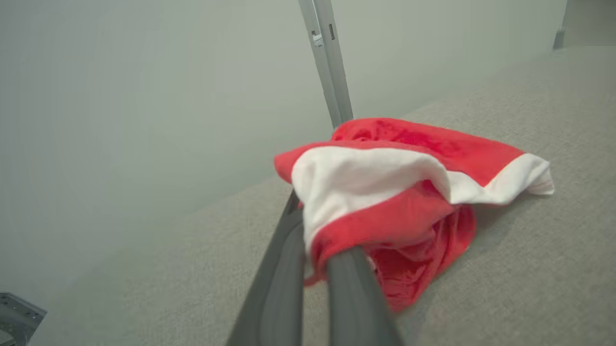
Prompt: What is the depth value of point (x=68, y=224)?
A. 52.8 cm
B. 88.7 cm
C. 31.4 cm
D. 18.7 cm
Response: A.

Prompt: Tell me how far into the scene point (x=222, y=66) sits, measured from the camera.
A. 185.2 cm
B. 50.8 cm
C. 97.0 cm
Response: B.

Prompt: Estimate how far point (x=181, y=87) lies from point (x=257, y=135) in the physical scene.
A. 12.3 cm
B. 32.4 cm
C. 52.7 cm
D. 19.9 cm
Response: D.

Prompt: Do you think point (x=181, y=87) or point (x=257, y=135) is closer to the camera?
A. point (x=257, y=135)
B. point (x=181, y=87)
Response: B.

